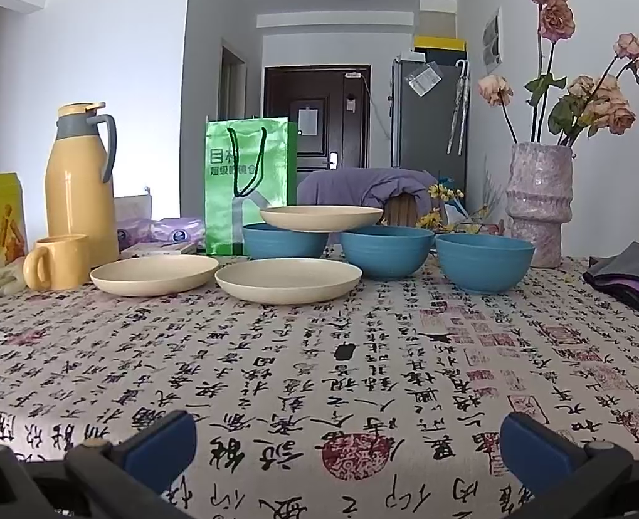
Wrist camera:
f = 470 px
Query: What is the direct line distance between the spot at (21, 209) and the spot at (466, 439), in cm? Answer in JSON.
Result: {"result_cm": 91.4}
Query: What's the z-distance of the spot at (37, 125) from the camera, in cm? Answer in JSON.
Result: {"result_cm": 322.6}
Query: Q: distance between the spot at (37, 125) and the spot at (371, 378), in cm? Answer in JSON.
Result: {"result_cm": 390.9}
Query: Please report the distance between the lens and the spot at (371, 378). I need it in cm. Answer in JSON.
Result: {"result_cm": 37.3}
